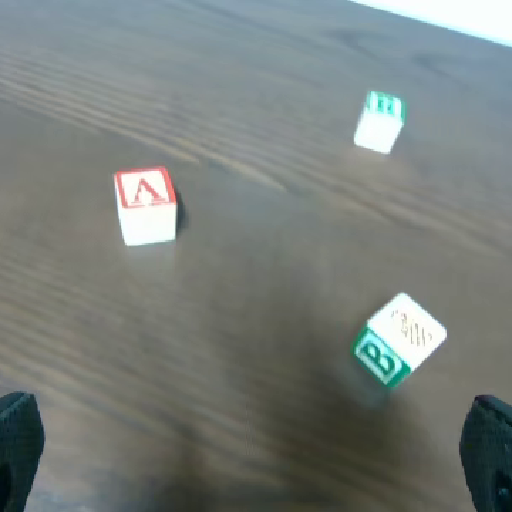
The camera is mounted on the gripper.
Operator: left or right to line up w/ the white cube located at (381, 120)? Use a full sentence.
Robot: With respect to the fingers, the white cube located at (381, 120) is located on the right.
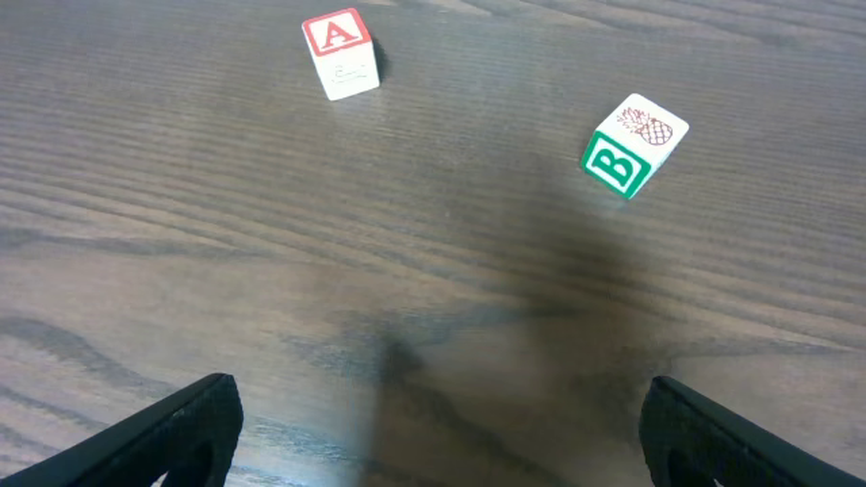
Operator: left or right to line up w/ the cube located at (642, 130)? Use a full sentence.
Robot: With respect to the fingers, the cube located at (642, 130) is located on the right.
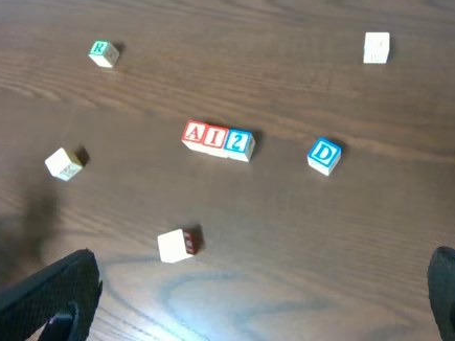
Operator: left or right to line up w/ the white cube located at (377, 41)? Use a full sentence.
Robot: With respect to the fingers, the white cube located at (377, 41) is located on the right.
